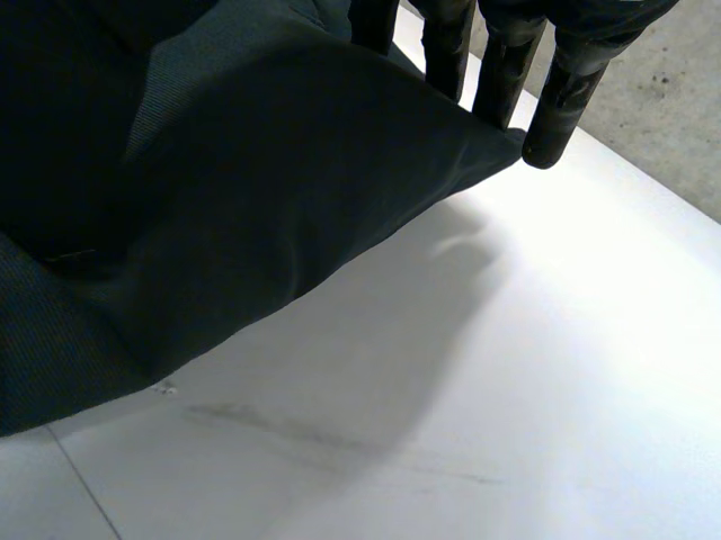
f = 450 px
Q: Check: the spot at pixel (371,375) nearer than 30 cm to camera?
A: yes
Q: Report the depth value at the spot at pixel (211,450). Tell me briefly.
A: It's roughly 9.4 cm from the lens.
Q: Which of the two, the spot at pixel (97,507) or the spot at pixel (674,424), is further from the camera? Tell me briefly.
A: The spot at pixel (674,424) is deeper.
Q: How far off is the spot at pixel (585,115) from whoever took this picture? Tell me briefly.
A: I'd estimate 48.8 cm.
Q: Compute the depth of the spot at pixel (464,323) in camera coordinates. Tell me briefly.
A: About 15.9 cm.
Q: The spot at pixel (330,471) is how far from the camera? Tell me briefly.
A: That's 10.1 cm.
